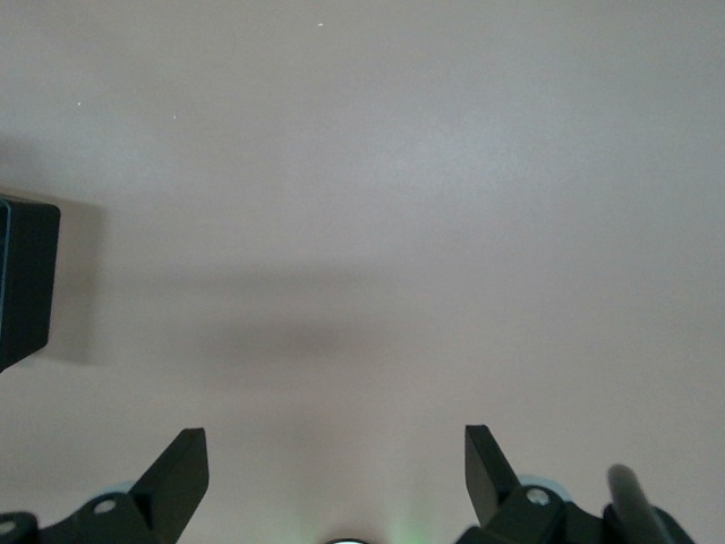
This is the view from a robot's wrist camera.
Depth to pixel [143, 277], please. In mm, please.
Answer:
659
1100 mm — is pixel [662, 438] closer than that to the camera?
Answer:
yes
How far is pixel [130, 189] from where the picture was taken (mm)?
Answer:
639
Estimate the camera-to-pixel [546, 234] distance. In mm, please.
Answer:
630
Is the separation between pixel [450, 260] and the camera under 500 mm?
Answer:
no
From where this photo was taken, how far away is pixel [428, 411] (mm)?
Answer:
680
